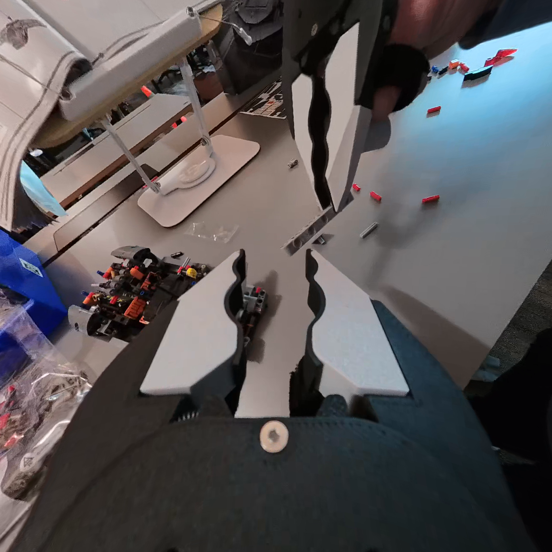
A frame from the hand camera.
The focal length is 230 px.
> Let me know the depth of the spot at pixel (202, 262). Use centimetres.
Approximately 30.7 cm.
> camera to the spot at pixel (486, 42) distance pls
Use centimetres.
Approximately 36.3 cm.
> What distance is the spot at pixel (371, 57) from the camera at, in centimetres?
Approximately 12.6 cm.
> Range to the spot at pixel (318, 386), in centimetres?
Approximately 7.4 cm.
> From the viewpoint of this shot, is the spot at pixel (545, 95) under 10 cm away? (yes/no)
No.
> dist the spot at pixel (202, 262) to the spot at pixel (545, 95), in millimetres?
Approximately 454 mm.
